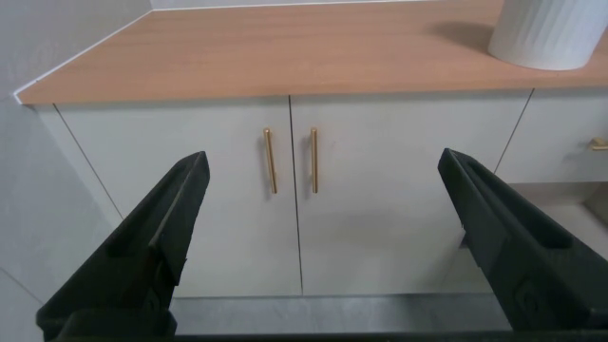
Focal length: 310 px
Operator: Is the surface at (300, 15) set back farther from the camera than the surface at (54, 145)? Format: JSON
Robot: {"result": true}
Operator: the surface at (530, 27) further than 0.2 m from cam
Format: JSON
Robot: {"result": true}
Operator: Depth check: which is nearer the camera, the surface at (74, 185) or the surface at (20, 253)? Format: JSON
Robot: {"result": "surface at (20, 253)"}
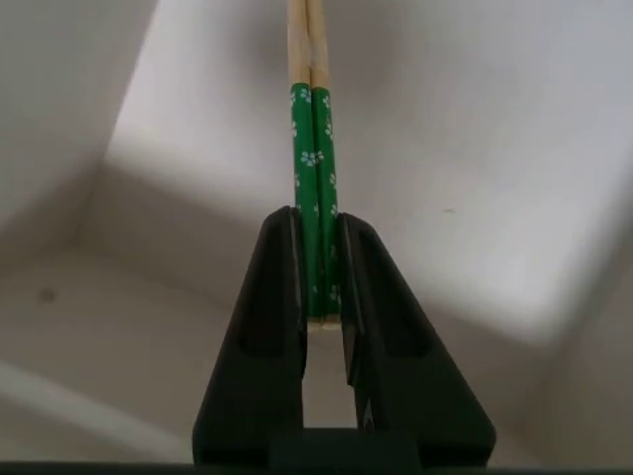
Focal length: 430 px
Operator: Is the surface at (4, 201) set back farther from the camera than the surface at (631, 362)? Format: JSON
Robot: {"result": false}
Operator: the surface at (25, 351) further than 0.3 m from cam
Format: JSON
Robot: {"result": false}
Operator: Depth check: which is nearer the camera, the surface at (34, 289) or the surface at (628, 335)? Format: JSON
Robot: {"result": "surface at (34, 289)"}
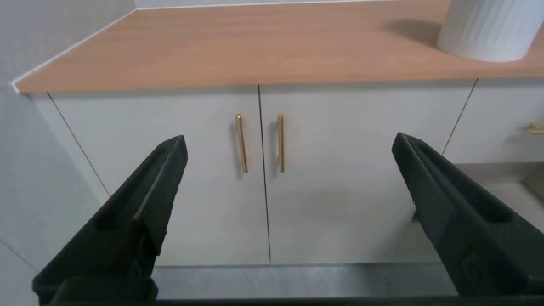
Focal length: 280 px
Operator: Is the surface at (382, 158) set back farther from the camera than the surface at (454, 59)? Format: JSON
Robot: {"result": true}
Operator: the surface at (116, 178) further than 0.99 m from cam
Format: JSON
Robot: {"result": false}
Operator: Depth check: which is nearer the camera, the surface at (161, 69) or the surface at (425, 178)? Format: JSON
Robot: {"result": "surface at (425, 178)"}
